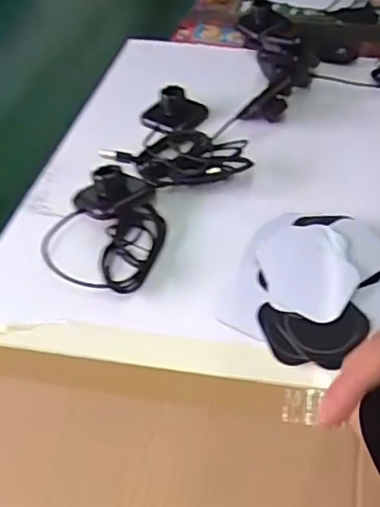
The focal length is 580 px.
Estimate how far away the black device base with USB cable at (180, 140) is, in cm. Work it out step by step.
Opposite edges: (161, 91), (253, 166)
Real size ≈ 11.3 cm
Apparent size = √((253 − 161)² + (166 − 91)²) = 119 px
Distance = focal length × real size ÷ apparent size = 580 × 11.3 ÷ 119 = 55.1 cm
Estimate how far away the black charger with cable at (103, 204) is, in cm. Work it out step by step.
Opposite edges: (138, 177), (78, 285)
Real size ≈ 9.8 cm
Apparent size = √((138 − 78)² + (285 − 177)²) = 124 px
Distance = focal length × real size ÷ apparent size = 580 × 9.8 ÷ 124 = 45.8 cm
